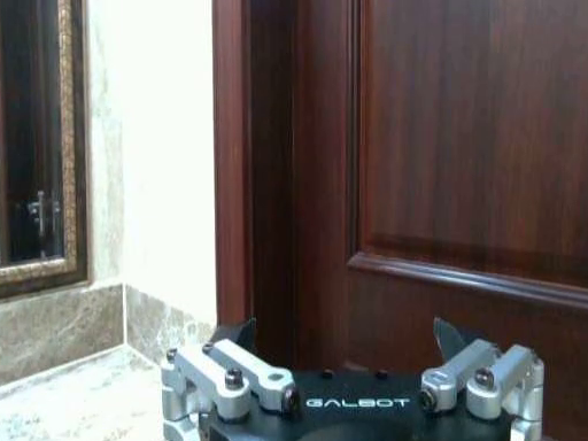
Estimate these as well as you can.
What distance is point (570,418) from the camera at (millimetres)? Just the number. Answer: 410
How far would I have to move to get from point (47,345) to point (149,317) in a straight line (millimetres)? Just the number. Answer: 202
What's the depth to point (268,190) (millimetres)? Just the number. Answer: 650
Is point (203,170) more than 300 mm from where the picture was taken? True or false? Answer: true
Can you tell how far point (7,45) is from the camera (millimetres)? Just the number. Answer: 1658
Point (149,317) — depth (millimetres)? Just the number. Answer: 856
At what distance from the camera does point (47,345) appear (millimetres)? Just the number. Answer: 832
